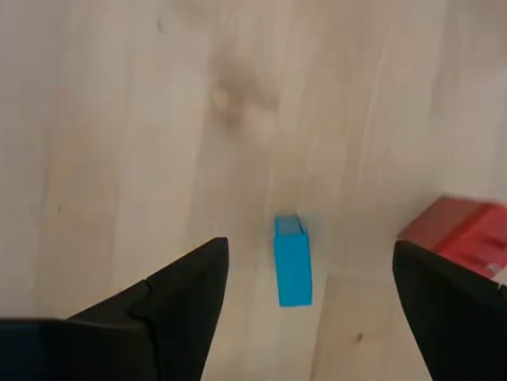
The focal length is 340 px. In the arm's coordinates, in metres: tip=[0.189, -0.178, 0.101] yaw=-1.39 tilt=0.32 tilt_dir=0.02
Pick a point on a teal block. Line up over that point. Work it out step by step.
Teal block: pixel (292, 260)
Going straight down, the gripper lands at: (294, 231)
Error right in the image ≈ -0.001 m
Error up in the image ≈ -0.013 m
Image right, in the arm's axes = (cos(yaw), sin(yaw)) = (cos(-1.39), sin(-1.39)) = (0.180, -0.984)
Image up, in the arm's axes = (-sin(yaw), cos(yaw)) = (0.984, 0.180)
Move = error right * image right + error up * image up = -0.001 * (0.180, -0.984) + (-0.013) * (0.984, 0.180) = (-0.013, -0.001) m
Goal = tip + move = (0.189, -0.178) + (-0.013, -0.001) = (0.176, -0.179) m
Distance to move = sqrt((-0.013)^2 + (-0.001)^2) = 0.013 m
Lined up before moving (within 0.02 m)? 0.013 < 0.02, so yes
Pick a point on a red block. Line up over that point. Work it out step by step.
Red block: pixel (465, 235)
Going straight down, the gripper lands at: (294, 231)
Error right in the image ≈ 0.083 m
Error up in the image ≈ -0.003 m
Image right, in the arm's axes = (cos(yaw), sin(yaw)) = (cos(-1.39), sin(-1.39)) = (0.180, -0.984)
Image up, in the arm's axes = (-sin(yaw), cos(yaw)) = (0.984, 0.180)
Move = error right * image right + error up * image up = 0.083 * (0.180, -0.984) + (-0.003) * (0.984, 0.180) = (0.012, -0.082) m
Goal = tip + move = (0.189, -0.178) + (0.012, -0.082) = (0.201, -0.260) m
Distance to move = sqrt(0.012^2 + (-0.082)^2) = 0.083 m
Lined up before moving (within 0.02 m)? 0.083 >= 0.02, so no
